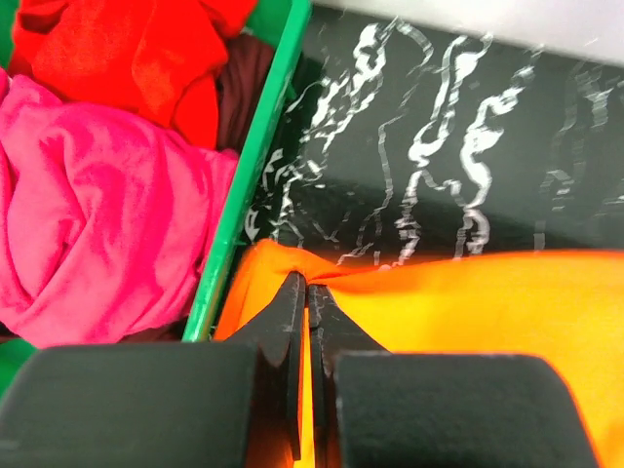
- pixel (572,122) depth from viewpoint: 28.6 centimetres
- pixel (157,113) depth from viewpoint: 25.7 centimetres
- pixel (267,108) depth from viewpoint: 25.5 centimetres
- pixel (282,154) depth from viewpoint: 31.6 centimetres
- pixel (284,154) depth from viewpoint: 31.6 centimetres
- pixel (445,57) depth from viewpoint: 30.1 centimetres
